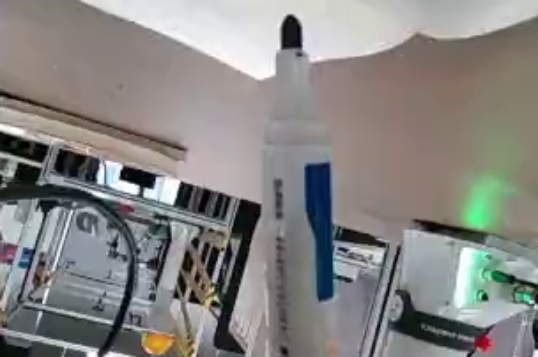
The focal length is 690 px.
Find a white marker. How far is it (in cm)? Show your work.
Pixel: (298, 152)
Edge pixels: (269, 320), (329, 318)
Size in pixels = √((329 - 269)² + (320 - 318)²) = 60 px
Actual size ≈ 1.2 cm
Distance from the camera = focal length × actual size / size in pixels = 690 × 1.2 / 60 = 13.8 cm
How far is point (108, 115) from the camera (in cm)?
68.4
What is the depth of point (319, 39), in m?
0.246
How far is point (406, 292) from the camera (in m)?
0.891
